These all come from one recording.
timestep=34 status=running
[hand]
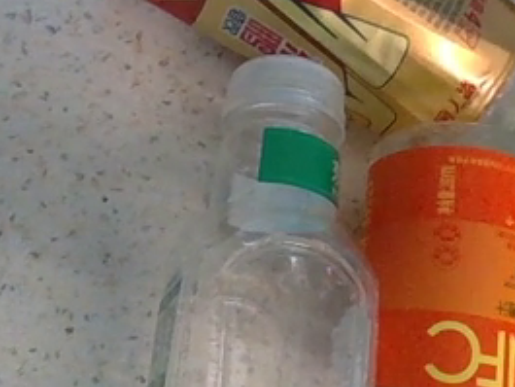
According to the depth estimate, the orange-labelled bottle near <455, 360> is 8.3 inches from the camera.
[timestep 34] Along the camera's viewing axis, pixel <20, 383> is 8.9 inches out.
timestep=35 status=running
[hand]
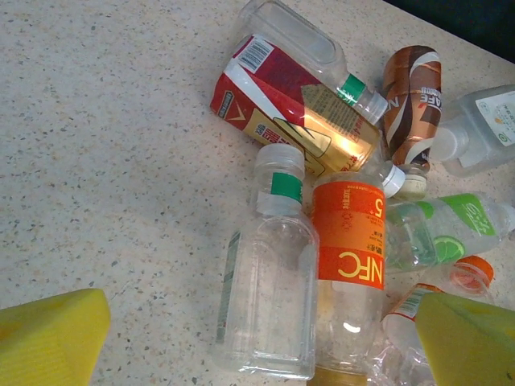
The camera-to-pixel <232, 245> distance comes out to 8.9 inches.
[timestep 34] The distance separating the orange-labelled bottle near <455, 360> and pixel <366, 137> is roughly 4.0 inches.
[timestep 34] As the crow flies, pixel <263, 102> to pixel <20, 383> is 4.5 inches.
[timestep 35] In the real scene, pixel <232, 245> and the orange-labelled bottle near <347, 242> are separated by 3.2 inches, point to point.
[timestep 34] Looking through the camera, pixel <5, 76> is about 10.2 inches away.
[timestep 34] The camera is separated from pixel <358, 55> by 9.7 inches.
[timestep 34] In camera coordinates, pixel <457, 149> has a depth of 9.2 inches.
